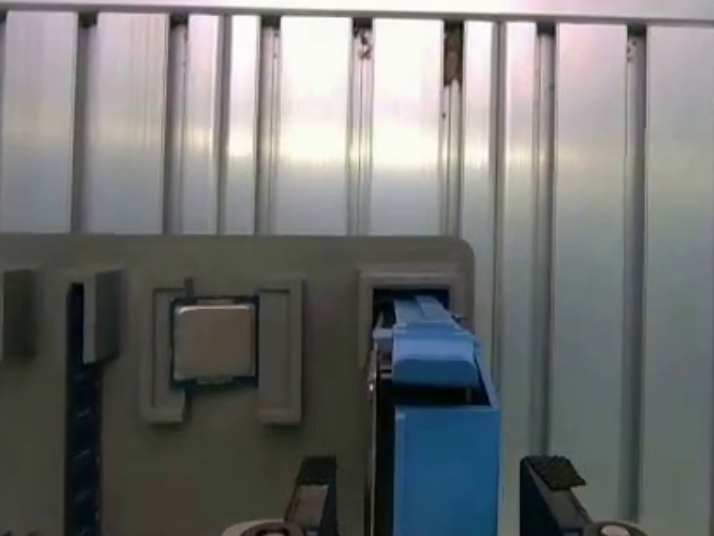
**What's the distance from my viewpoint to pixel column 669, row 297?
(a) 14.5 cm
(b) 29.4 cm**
(b) 29.4 cm

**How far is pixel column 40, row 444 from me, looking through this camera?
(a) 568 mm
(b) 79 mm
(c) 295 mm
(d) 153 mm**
(c) 295 mm

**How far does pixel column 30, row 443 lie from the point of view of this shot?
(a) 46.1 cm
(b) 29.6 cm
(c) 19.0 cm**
(b) 29.6 cm

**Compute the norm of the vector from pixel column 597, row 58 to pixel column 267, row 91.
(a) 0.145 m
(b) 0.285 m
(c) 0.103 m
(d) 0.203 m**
(a) 0.145 m

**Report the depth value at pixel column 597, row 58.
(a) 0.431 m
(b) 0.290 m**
(b) 0.290 m

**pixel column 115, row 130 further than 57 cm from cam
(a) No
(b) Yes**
(a) No

